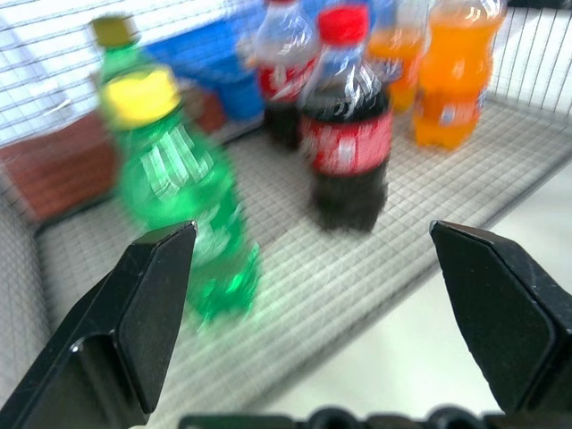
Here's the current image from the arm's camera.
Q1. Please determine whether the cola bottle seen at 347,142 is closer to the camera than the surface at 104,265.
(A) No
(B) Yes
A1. B

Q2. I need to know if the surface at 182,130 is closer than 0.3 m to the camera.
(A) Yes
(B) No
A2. A

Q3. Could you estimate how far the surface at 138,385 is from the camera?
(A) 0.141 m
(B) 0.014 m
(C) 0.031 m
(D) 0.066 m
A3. D

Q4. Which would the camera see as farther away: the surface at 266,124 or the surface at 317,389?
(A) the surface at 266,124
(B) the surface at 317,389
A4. A

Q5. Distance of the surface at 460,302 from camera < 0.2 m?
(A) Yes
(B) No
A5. A

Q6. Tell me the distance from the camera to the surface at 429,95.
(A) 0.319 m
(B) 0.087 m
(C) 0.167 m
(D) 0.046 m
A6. A

